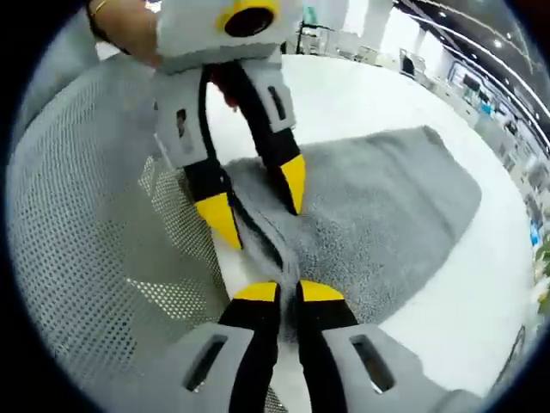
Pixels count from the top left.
Q: How much distance separates the camera from the surface at (x=383, y=89)?
(1) 31.2 inches
(2) 8.8 inches
(3) 58.7 inches
(4) 16.5 inches
A: (4)
Q: How much distance separates the camera from the surface at (x=333, y=236)?
(1) 11.8 inches
(2) 3.4 inches
(3) 5.2 inches
(4) 7.8 inches
A: (3)
Q: How much distance separates the camera from the surface at (x=193, y=96)?
(1) 3.3 inches
(2) 1.5 inches
(3) 0.7 inches
(4) 0.3 inches
A: (1)
Q: How much distance separates the camera from the surface at (x=365, y=307)?
(1) 1.1 inches
(2) 4.0 inches
(3) 0.6 inches
(4) 2.1 inches
A: (2)
Q: How much distance separates the camera from the surface at (x=320, y=154)?
(1) 4.2 inches
(2) 7.1 inches
(3) 11.9 inches
A: (2)
Q: How much distance separates the camera from the surface at (x=276, y=310)?
(1) 5.0 inches
(2) 3.1 inches
(3) 1.2 inches
(4) 1.9 inches
A: (2)
Q: Say the depth of the surface at (x=174, y=112).
(1) 6.8 inches
(2) 3.2 inches
(3) 14.4 inches
A: (2)
